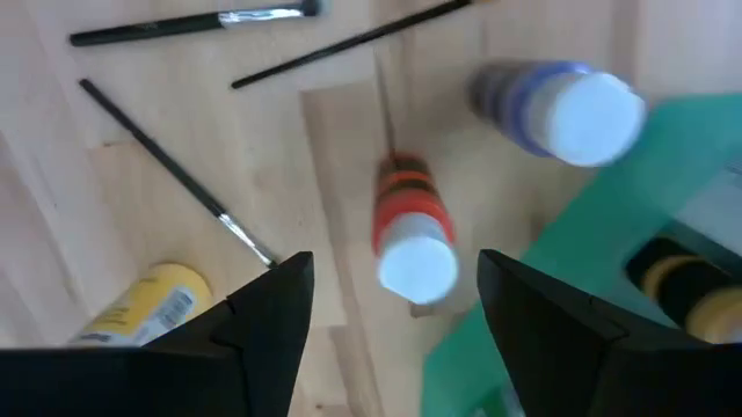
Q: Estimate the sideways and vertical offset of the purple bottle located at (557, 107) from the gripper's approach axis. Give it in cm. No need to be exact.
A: Right 4cm, up 4cm
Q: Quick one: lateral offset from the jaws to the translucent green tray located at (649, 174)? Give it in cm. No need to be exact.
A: Right 12cm
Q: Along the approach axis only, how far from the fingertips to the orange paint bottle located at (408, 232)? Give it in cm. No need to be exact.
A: 2cm
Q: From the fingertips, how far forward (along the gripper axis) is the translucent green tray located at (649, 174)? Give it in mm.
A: 73mm
